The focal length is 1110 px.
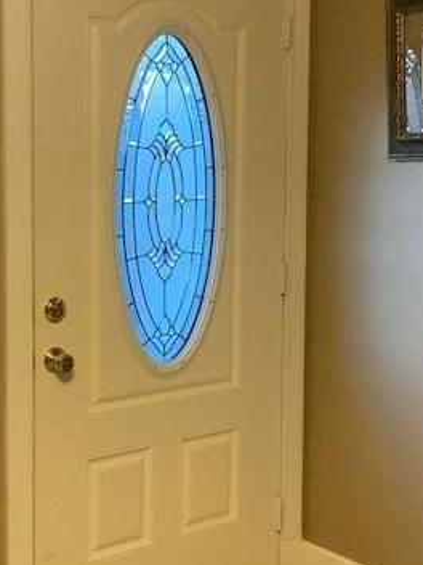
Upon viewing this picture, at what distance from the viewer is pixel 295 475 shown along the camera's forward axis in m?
3.55

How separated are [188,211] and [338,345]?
2.16ft

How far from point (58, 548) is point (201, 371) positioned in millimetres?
642

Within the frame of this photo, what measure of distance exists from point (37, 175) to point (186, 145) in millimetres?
492

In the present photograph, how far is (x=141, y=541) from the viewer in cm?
324

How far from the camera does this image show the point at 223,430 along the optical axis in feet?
11.1

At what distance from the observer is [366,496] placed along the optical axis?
3397mm

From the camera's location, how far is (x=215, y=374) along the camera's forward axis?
3.32 meters

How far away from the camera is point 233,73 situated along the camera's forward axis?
3.22m

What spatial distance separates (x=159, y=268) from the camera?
3152 millimetres

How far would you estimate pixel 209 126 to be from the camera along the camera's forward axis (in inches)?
126

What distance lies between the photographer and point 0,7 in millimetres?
2750

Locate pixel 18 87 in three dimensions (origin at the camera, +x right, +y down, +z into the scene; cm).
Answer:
(-49, -49, 279)

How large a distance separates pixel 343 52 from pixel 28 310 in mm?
1234

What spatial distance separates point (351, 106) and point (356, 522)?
1.27 m

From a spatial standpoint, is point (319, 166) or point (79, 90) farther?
point (319, 166)

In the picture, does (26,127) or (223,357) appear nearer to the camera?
(26,127)

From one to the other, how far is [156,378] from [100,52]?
3.04 feet

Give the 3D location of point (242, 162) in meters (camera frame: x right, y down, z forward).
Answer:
(0.09, -0.35, 3.27)

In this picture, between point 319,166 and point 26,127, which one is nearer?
point 26,127

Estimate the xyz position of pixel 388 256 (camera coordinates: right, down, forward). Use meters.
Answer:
(0.52, -0.08, 3.25)
